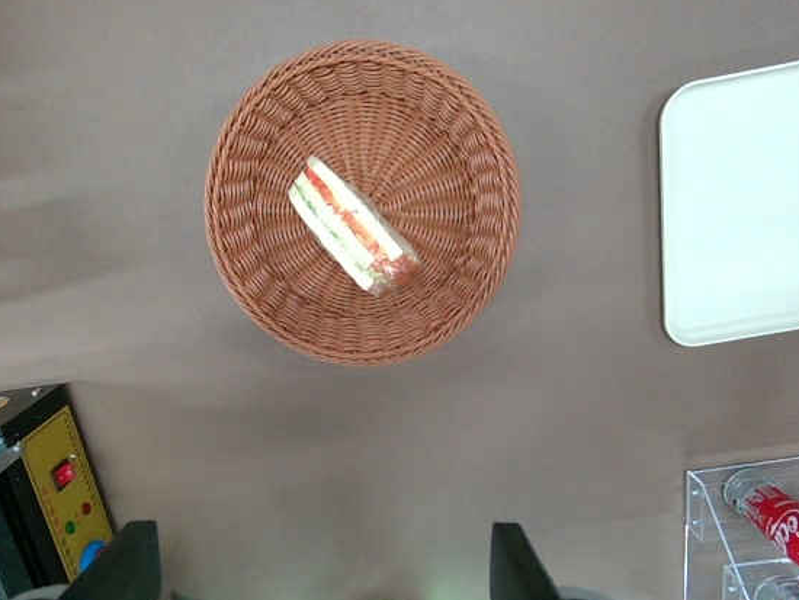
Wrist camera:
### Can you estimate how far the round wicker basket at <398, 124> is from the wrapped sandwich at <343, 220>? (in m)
0.121 metres.

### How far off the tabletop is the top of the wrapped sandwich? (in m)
0.130 metres.

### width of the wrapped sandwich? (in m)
0.055 metres.

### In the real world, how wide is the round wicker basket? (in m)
0.286 metres.

